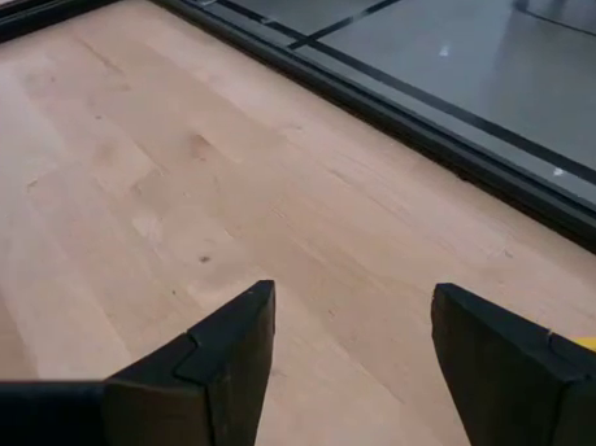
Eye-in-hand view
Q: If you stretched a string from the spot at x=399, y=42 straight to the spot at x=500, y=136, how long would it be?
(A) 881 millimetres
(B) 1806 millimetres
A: (A) 881 millimetres
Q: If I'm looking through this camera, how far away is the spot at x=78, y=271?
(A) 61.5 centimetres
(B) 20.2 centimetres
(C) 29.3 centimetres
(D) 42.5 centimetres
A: (C) 29.3 centimetres
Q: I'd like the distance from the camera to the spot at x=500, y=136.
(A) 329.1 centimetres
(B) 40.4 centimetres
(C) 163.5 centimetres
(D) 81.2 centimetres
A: (C) 163.5 centimetres
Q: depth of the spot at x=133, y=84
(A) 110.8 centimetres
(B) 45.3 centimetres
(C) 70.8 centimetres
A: (B) 45.3 centimetres
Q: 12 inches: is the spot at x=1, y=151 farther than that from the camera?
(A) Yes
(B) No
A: (A) Yes
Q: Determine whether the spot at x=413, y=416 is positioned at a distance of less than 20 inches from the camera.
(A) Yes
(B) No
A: (A) Yes
